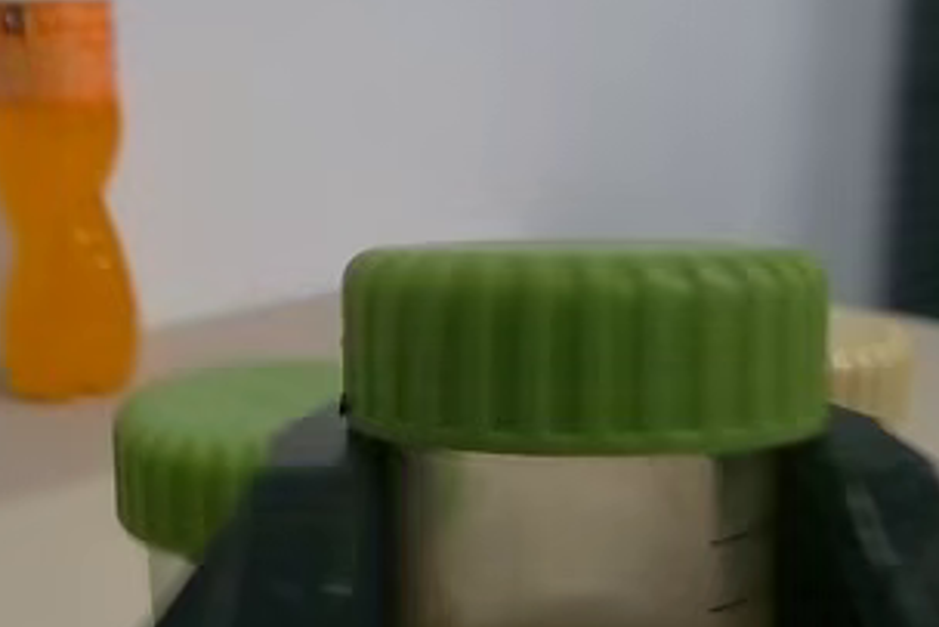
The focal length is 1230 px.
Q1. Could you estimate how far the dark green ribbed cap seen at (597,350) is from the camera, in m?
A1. roughly 0.077 metres

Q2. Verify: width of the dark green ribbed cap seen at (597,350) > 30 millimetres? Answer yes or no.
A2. no

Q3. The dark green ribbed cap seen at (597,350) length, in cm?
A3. roughly 3.4 centimetres

